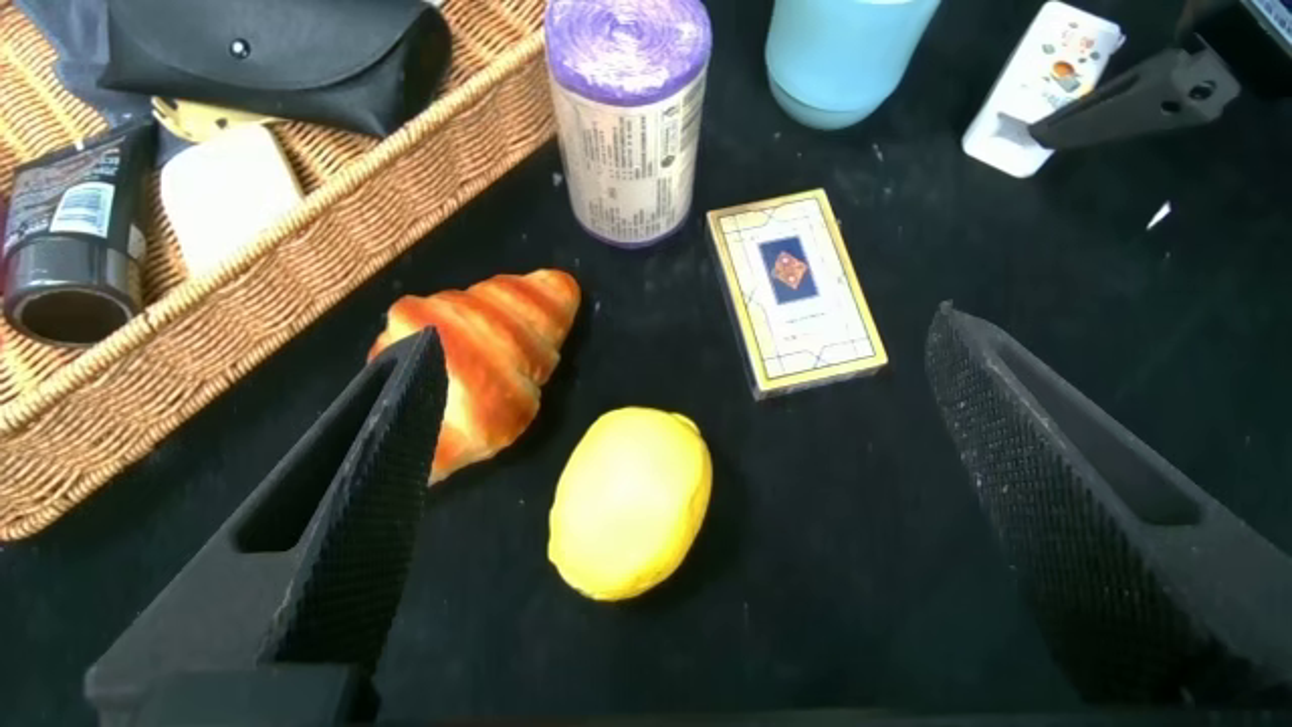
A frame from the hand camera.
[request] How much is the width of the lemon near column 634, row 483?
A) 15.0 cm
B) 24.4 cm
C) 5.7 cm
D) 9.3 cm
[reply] C
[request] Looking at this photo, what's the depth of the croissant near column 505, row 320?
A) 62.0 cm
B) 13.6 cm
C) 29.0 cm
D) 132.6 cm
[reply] C
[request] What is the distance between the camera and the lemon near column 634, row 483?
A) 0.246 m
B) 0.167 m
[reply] A
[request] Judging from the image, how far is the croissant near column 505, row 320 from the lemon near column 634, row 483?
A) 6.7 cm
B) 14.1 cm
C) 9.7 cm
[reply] C
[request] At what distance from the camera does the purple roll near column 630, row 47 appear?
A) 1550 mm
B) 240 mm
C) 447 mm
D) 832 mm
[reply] B
